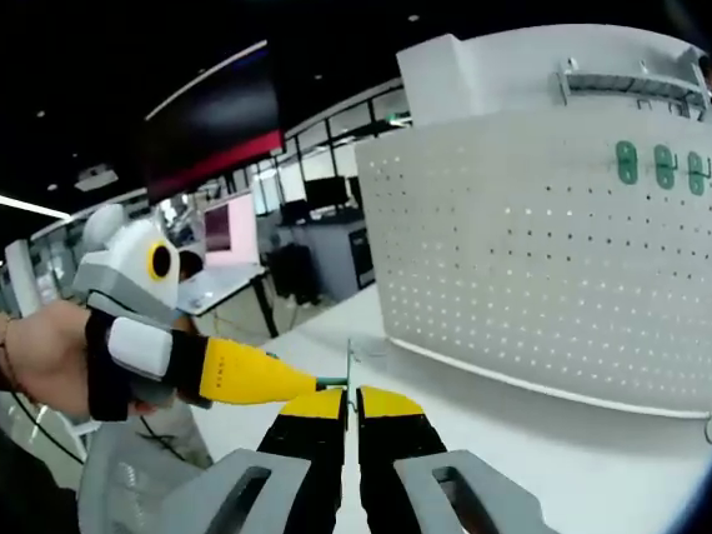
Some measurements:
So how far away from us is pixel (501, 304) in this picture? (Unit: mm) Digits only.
315
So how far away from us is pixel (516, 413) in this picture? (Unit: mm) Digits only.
274
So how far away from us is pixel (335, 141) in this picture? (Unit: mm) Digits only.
4330
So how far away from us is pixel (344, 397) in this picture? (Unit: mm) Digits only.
94
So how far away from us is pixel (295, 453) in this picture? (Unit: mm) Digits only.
58
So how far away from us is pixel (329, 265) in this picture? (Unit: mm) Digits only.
2588
